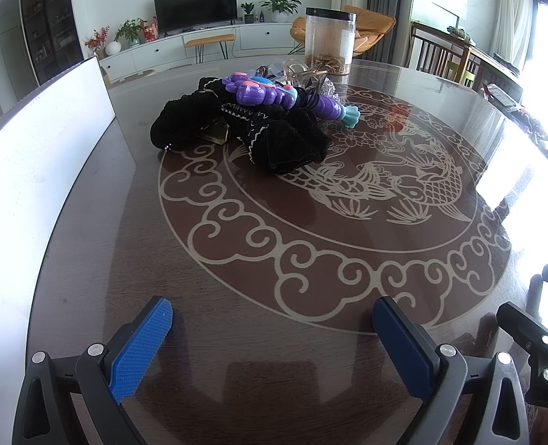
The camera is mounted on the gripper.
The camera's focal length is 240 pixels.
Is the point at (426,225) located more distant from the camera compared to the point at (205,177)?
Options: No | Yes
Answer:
No
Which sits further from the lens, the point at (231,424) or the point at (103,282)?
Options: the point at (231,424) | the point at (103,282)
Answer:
the point at (103,282)
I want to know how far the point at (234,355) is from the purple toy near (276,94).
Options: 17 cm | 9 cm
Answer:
17 cm
